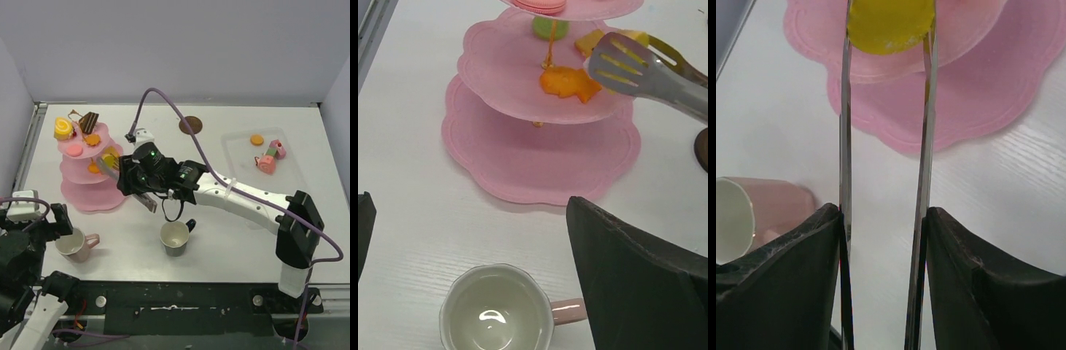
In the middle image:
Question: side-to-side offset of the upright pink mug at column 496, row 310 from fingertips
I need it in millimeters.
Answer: 16 mm to the right

